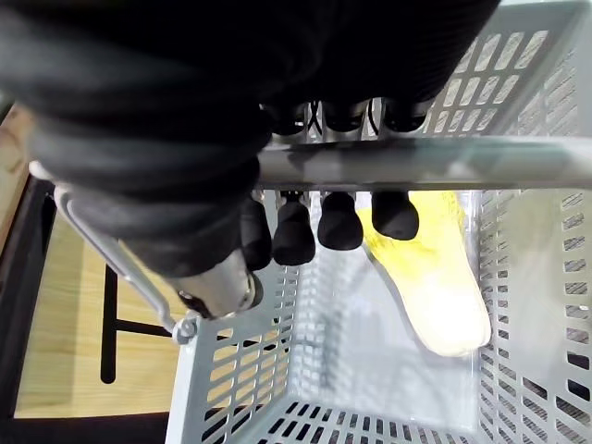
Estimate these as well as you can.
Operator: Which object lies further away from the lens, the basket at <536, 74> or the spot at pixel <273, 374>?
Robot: the spot at pixel <273, 374>
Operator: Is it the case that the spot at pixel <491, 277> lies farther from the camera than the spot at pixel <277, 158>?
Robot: yes
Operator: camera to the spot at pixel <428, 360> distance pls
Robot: 0.303 meters
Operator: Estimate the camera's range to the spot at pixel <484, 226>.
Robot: 0.286 meters
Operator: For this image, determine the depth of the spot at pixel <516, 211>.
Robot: 0.234 meters
